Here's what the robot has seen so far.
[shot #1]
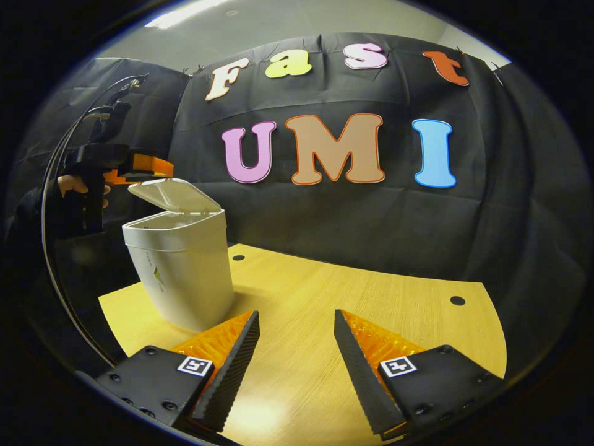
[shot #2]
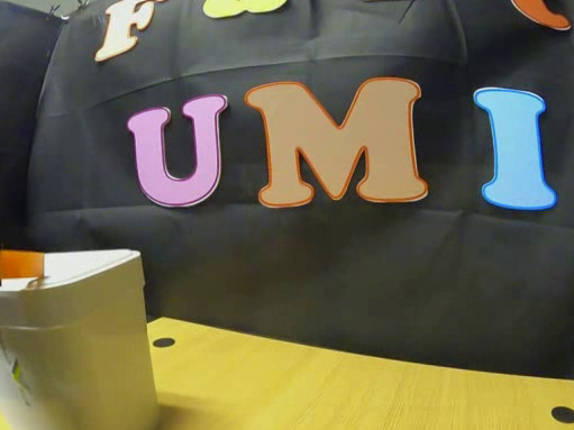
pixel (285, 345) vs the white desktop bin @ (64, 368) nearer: the white desktop bin @ (64, 368)
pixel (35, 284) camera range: 0.263 metres
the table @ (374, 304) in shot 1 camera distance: 0.477 metres
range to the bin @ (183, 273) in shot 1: 0.309 metres
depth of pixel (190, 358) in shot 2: 0.652 metres
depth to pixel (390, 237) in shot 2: 0.694 metres
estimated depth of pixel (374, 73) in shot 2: 0.698 metres
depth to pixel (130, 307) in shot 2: 0.367 metres
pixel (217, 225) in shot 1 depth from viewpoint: 0.385 metres
